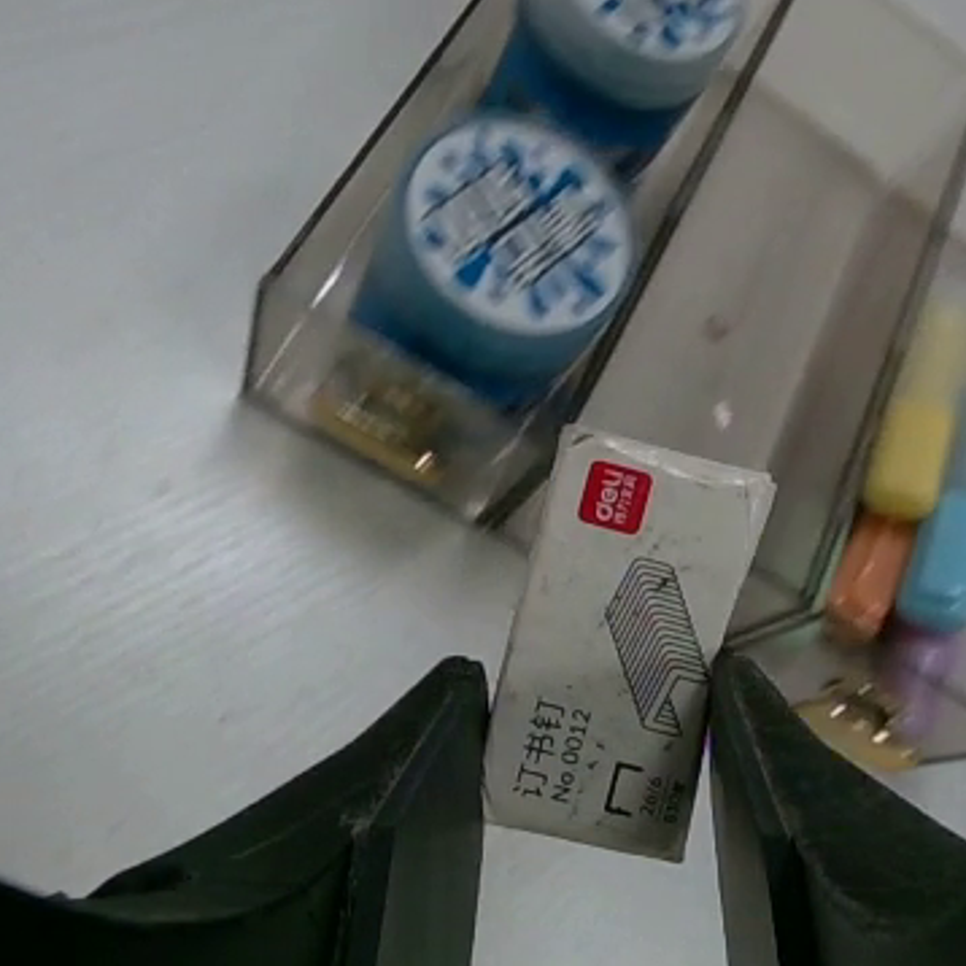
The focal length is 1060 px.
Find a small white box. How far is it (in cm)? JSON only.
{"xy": [646, 543], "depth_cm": 14.0}
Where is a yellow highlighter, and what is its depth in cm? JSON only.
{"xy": [902, 484], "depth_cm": 34.3}
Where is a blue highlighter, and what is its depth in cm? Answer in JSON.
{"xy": [945, 570], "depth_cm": 33.8}
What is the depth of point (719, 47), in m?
0.308
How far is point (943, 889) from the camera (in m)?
0.070
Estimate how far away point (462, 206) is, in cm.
25.9
